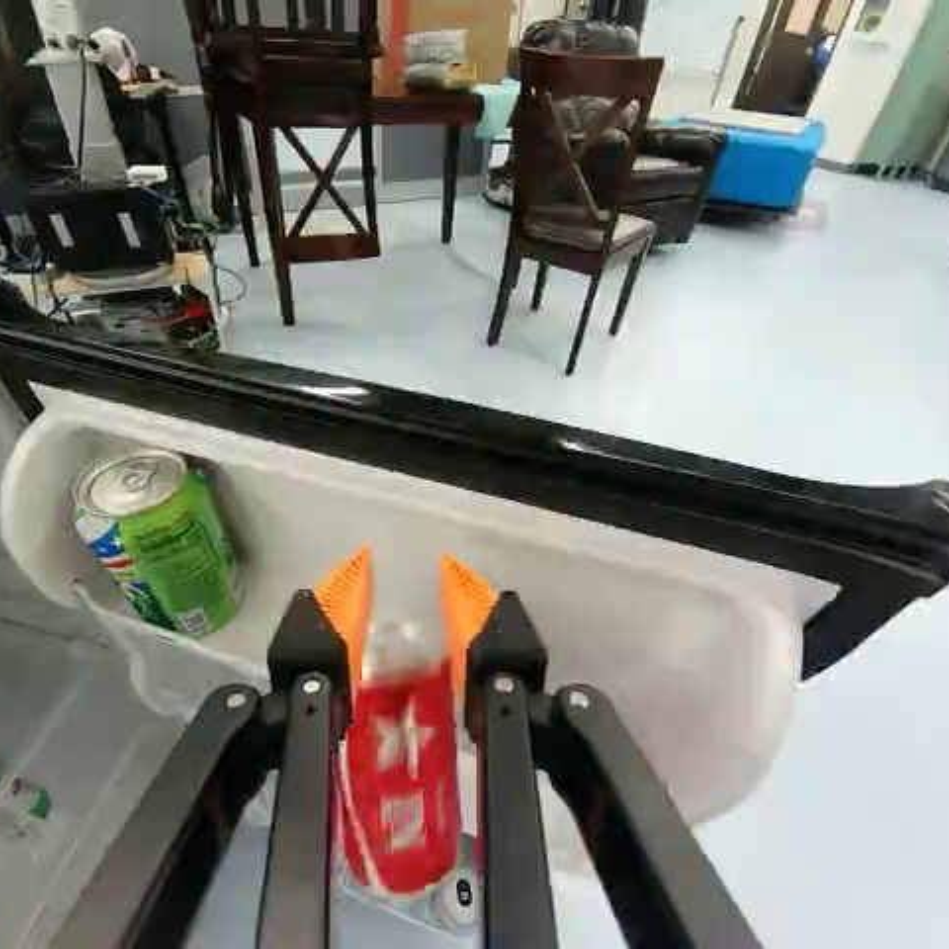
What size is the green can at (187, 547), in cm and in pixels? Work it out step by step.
Physical size: about 11.6 cm
Endpoints: (116, 457), (236, 609)
Size in the image = sqrt((236 - 116)^2 + (609 - 457)^2) = 194 px
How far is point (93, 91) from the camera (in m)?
1.33
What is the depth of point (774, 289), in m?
2.45
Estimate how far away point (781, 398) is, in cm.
172.2
